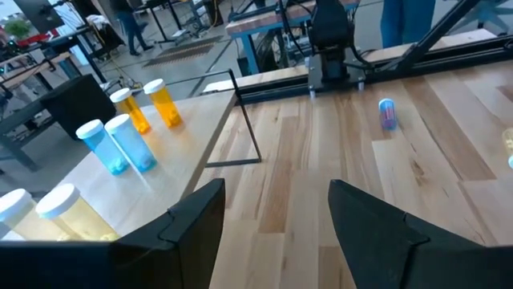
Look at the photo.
(1) To tow the white cap located at (56, 203) toward the nearer side edge of the picture, do you pull it left?
Solution: yes
(2) If the gripper sweeps from the far right of the camera view to the far left, does it pass the bluish bottle located at (120, 128) before or after passing its current position?
Solution: after
(3) If fog creeps into the image from the top edge, which of the bluish bottle located at (120, 128) or the white cap located at (56, 203) is swallowed first?
Solution: the bluish bottle
(4) Which side, left or right, should the arm veer to deliberately nudge the white cap located at (56, 203)?
Solution: left
(5) Is there more horizontal room between the bluish bottle located at (120, 128) and the right edge of the photo than between it and the left edge?
Solution: yes
